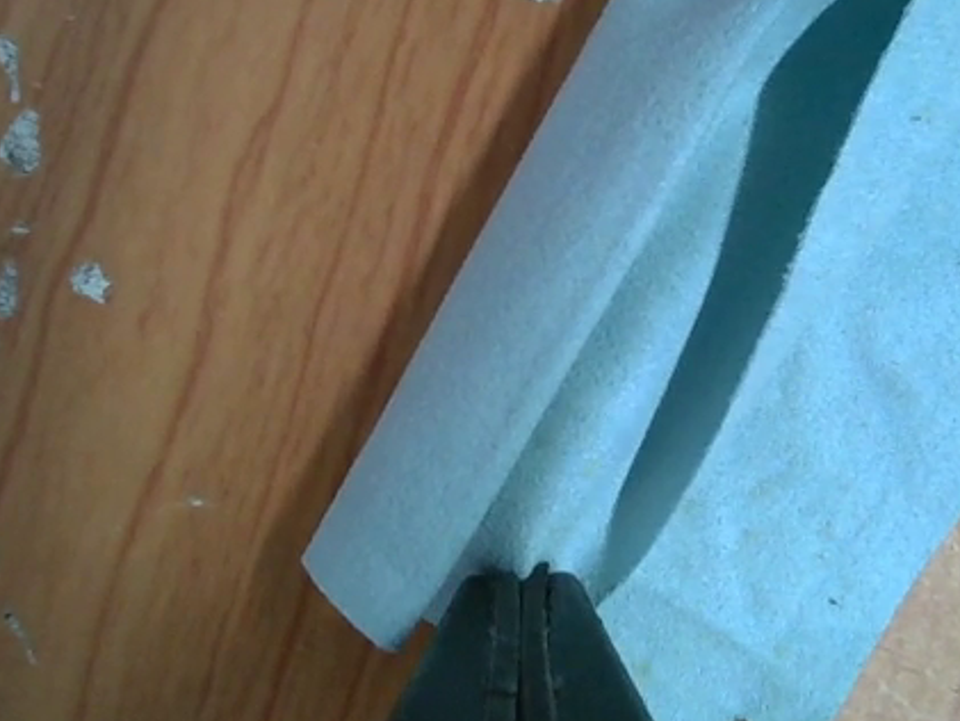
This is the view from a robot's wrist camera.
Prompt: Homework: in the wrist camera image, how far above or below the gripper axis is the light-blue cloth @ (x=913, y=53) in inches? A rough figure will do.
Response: up by 2 in

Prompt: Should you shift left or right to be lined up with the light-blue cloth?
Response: right

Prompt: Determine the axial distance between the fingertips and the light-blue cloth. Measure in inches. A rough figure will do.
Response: 1 in

